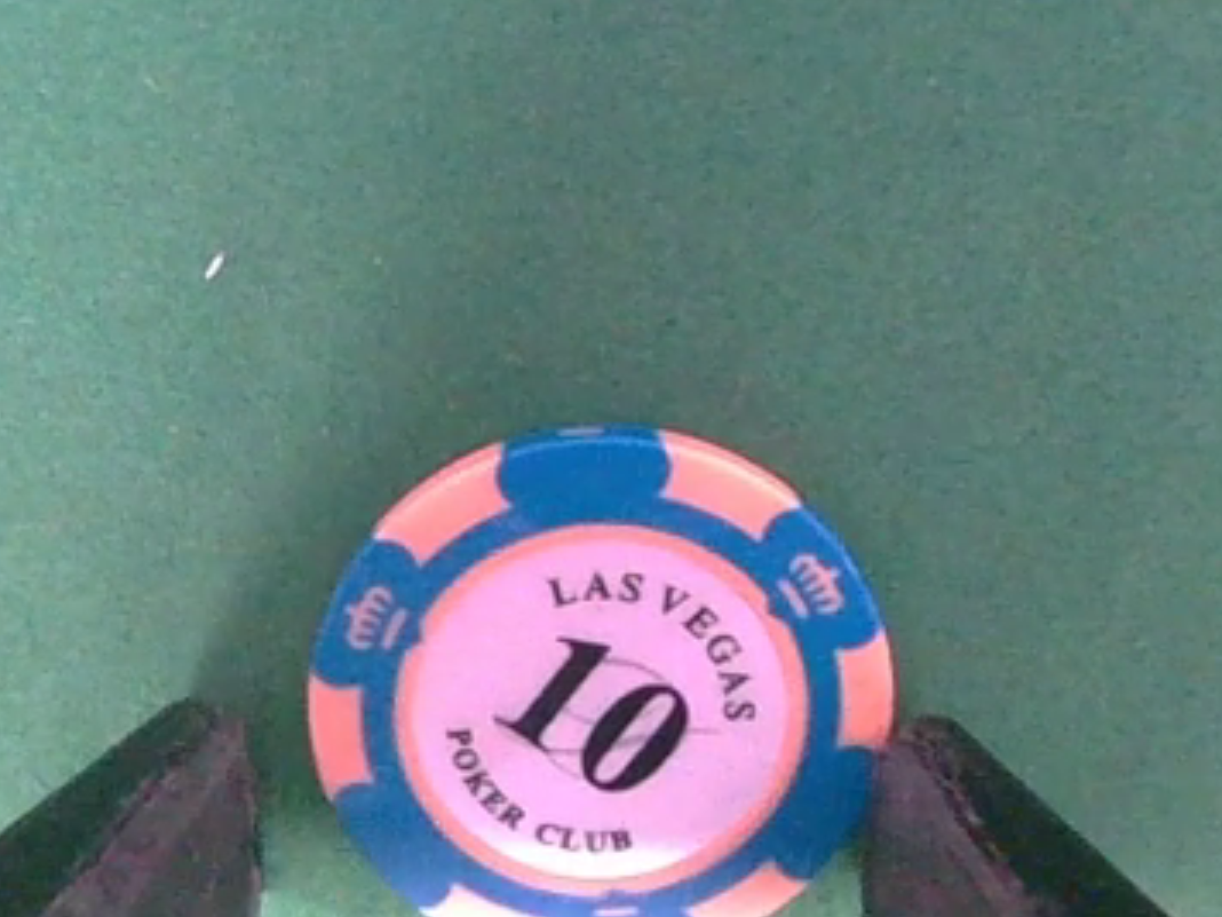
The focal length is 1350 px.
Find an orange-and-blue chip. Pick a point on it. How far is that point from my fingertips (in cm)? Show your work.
Where the fingertips would meet: at (572, 787), depth ≈ 9.5 cm
Orange-and-blue chip: at (605, 657), depth ≈ 8.8 cm
Forward = object depth - fingertip depth = 8.8 - 9.5 = -0.7 cm
Right of the fingertips ≈ 0.2 cm
Down from the fingertips ≈ -1.1 cm
Distance = √(forward² + right² + down²) = √((-0.7)² + 0.2² + (-1.1)²) = 1.3 cm
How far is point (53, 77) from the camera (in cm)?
8.4
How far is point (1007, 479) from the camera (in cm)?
9.0
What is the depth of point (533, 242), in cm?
8.6
